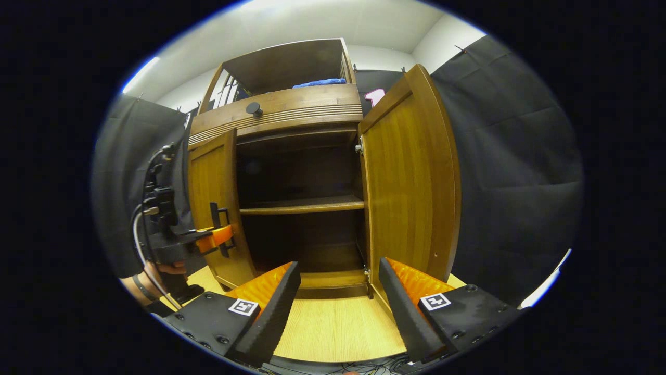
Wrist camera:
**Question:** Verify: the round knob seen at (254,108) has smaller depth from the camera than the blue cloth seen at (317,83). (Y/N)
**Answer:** Y

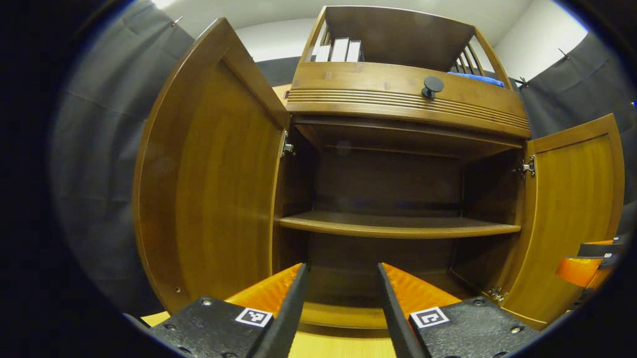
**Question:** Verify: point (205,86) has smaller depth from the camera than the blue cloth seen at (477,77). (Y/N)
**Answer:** Y

